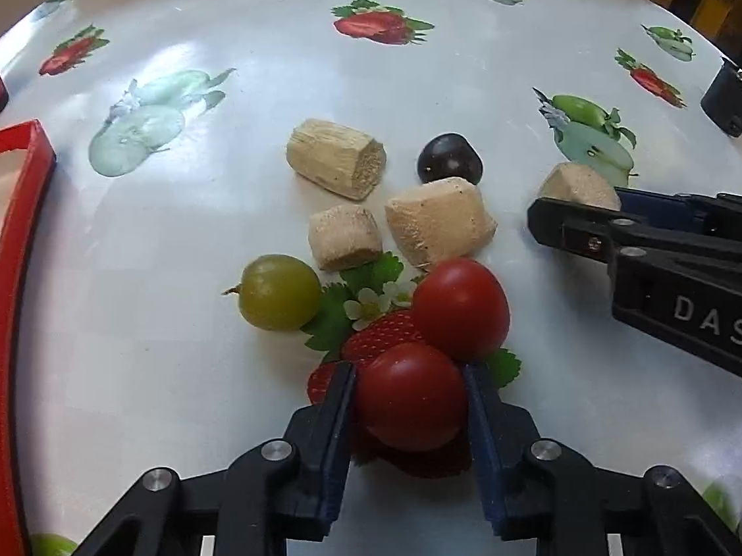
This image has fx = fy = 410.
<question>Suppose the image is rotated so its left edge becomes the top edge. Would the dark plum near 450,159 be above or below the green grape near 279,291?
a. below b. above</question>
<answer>a. below</answer>
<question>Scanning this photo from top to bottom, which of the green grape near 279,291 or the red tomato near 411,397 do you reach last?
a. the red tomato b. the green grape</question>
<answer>a. the red tomato</answer>
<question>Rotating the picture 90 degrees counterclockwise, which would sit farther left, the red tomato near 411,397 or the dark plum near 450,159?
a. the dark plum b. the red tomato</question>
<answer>a. the dark plum</answer>
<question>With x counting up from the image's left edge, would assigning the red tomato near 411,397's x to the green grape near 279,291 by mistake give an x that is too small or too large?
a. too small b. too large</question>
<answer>b. too large</answer>
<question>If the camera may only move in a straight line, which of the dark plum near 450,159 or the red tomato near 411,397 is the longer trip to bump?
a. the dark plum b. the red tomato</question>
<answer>a. the dark plum</answer>
